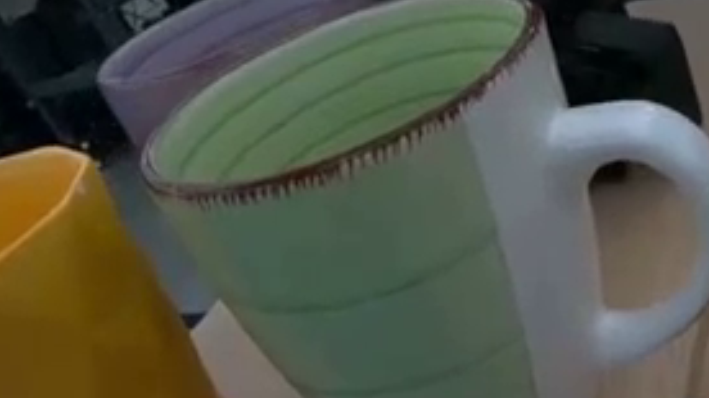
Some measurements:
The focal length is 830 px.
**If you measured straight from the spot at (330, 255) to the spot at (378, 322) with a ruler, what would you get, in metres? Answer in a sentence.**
Measured in 3D, the distance from the spot at (330, 255) to the spot at (378, 322) is 0.018 m.

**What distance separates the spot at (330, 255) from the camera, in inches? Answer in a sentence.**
Measured from the camera, the spot at (330, 255) is 6.0 in away.

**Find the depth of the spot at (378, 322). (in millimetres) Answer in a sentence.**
The spot at (378, 322) has a depth from the camera of 160 mm.

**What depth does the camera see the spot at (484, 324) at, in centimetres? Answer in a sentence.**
Looking through the camera, the spot at (484, 324) is about 16.2 cm away.

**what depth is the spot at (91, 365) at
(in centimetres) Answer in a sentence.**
The depth of the spot at (91, 365) is 19.8 cm.

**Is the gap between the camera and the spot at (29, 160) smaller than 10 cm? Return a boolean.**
False

